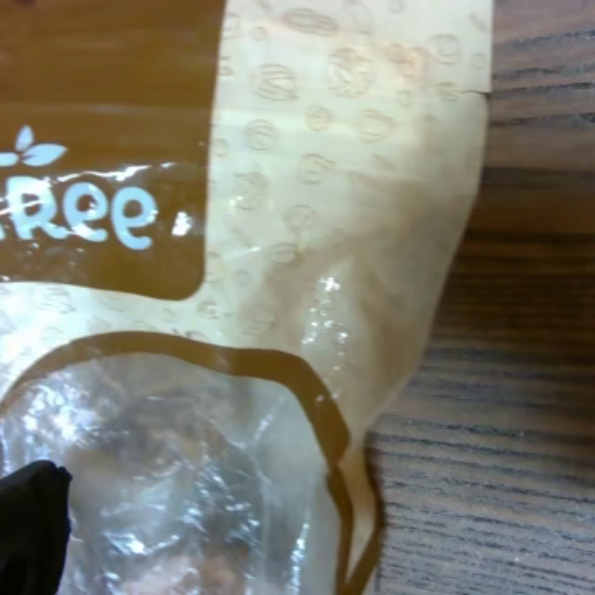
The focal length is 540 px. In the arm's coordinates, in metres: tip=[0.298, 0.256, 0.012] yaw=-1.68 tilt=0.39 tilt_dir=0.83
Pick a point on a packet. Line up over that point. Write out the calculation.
Packet: pixel (35, 187)
Spot straight below the gripper: (377, 442)
Error right in the image ≈ -0.055 m
Error up in the image ≈ 0.053 m
Image right, in the arm's axes = (cos(yaw), sin(yaw)) = (cos(-1.68), sin(-1.68)) = (-0.109, -0.994)
Image up, in the arm's axes = (-sin(yaw), cos(yaw)) = (0.994, -0.109)
Move = error right × image right + error up × image up = -0.055 × (-0.109, -0.994) + 0.053 × (0.994, -0.109) = (0.059, 0.049) m
Target = tip + move = (0.298, 0.256) + (0.059, 0.049) = (0.357, 0.305) m
Distance to move = √(0.059² + 0.049²) = 0.077 m
Lined up to begin with (within 0.02 m)? 0.077 ≥ 0.02, so no
